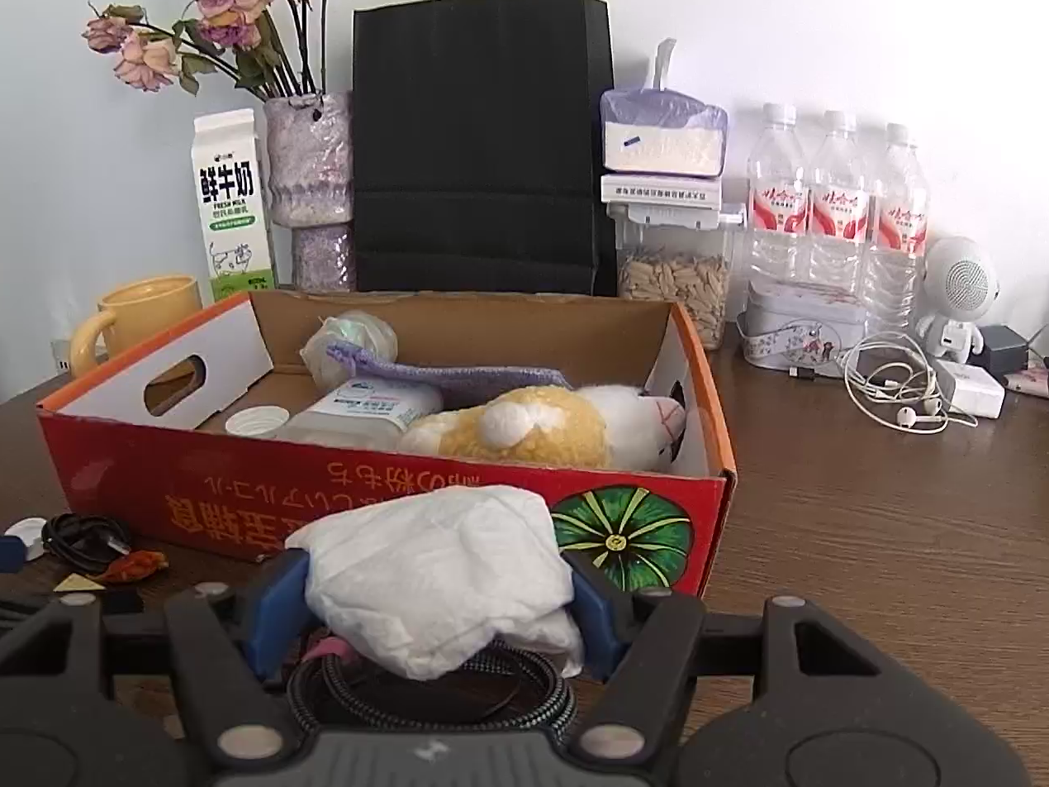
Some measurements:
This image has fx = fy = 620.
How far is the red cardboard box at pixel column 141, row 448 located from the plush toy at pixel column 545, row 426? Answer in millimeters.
176 mm
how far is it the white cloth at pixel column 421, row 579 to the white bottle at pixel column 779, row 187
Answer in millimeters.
528 mm
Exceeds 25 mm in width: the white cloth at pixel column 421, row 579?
yep
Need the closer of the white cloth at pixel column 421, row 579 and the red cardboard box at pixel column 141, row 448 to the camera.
the white cloth
